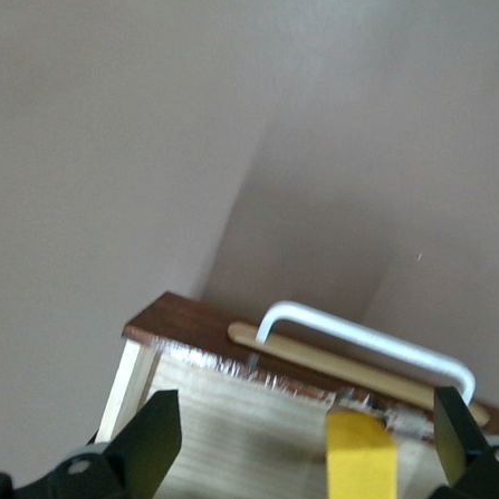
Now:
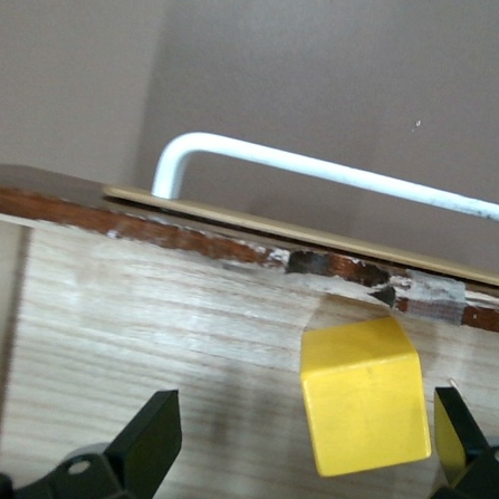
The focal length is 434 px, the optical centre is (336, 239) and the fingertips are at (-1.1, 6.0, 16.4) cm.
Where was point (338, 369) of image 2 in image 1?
[349, 451]
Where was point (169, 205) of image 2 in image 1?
[264, 348]
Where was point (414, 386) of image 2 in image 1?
[390, 467]
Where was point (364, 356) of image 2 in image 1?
[364, 445]
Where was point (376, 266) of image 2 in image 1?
[380, 400]
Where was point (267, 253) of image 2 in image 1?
[324, 397]
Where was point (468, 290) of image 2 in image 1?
[426, 424]
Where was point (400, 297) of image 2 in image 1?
[390, 425]
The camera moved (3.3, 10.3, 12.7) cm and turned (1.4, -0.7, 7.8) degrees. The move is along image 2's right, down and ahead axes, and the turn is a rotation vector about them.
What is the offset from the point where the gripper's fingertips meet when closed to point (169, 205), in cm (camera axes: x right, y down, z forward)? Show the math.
In image 1: (264, 348)
Lens distortion: small
With the camera's turn undone = (264, 348) rotated by (-1.4, 0.7, -7.8) degrees = (285, 368)
Parallax in y = 368 - 205 = 163 px
Pixels from centre = 368 - 239 = 129 px
Depth = (focal length * move down - pixels from centre * move ahead) / parallax = (434 * 10.3 - 129 * 12.7) / 163 = (4470.2 - 1638.3) / 163 = 2831.9 / 163 = 17.4 cm
Right of the camera = (x - centre x) * depth / focal length = (169 - 336) * 17.4 / 434 = -6.7 cm
Down from the camera = (y - centre y) * depth / focal length = (205 - 239) * 17.4 / 434 = -1.4 cm
From the fingertips = (right, down, depth) - fingertips = (-6.7, -1.4, 17.4) - (-1.1, 6.0, 16.4) = (-5.6, -7.4, 1.0) cm
Between the fingers? no
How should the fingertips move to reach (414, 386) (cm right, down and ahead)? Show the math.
In image 1: (390, 467)
Lens distortion: small
With the camera's turn undone = (390, 467) rotated by (-1.4, 0.7, -7.8) degrees = (428, 471)
Parallax in y = 471 - 386 = 85 px
Pixels from centre = 471 - 239 = 232 px
Depth = (focal length * move down - pixels from centre * move ahead) / parallax = (434 * 10.3 - 232 * 12.7) / 85 = (4470.2 - 2946.4) / 85 = 1523.8 / 85 = 17.9 cm
Right of the camera = (x - centre x) * depth / focal length = (414 - 336) * 17.9 / 434 = 3.2 cm
Down from the camera = (y - centre y) * depth / focal length = (386 - 239) * 17.9 / 434 = 6.1 cm
From the fingertips = (right, down, depth) - fingertips = (3.2, 6.1, 17.9) - (-1.1, 6.0, 16.4) = (4.3, 0.1, 1.5) cm
Between the fingers? maybe
